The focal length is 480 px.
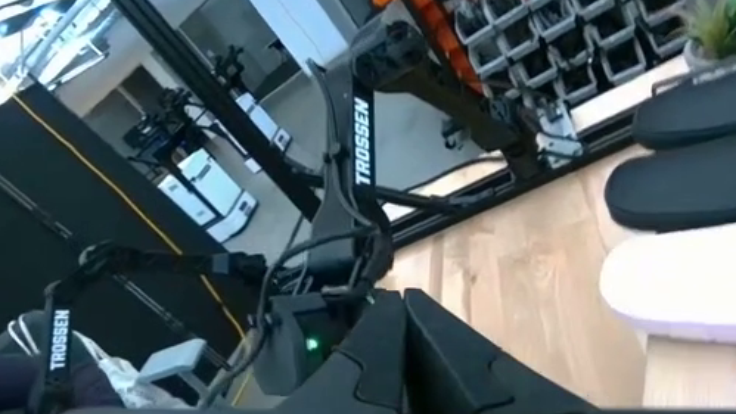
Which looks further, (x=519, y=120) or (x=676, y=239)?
(x=519, y=120)

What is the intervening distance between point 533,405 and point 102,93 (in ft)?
14.30

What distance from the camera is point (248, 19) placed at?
494.3 cm

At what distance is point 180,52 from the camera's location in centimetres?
73.8

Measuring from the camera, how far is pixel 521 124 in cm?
74.7

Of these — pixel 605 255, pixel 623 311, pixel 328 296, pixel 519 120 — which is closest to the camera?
pixel 623 311

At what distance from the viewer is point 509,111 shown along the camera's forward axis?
0.73m

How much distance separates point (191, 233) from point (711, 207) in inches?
108.57

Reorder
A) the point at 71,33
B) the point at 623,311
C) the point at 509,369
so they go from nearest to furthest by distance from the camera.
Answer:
the point at 509,369, the point at 623,311, the point at 71,33

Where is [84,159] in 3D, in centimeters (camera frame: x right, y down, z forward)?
(-140.4, -23.3, 232.3)

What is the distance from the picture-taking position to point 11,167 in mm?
2048

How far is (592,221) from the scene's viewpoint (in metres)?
0.68

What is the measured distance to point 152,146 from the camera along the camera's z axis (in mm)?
3401

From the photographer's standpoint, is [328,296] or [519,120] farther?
[519,120]

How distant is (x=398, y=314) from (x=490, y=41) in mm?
2475

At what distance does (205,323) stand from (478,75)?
196.4 centimetres

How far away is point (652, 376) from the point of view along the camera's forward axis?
32.3 cm

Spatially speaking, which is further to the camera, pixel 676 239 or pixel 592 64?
pixel 592 64

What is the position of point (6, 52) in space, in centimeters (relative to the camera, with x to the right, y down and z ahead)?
(-250.3, -107.1, 325.1)

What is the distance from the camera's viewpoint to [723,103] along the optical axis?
1.331 ft

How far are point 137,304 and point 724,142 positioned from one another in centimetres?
251.5

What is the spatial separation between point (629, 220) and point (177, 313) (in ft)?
8.24

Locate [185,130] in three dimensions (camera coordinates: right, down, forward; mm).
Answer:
(-1361, -566, 3530)
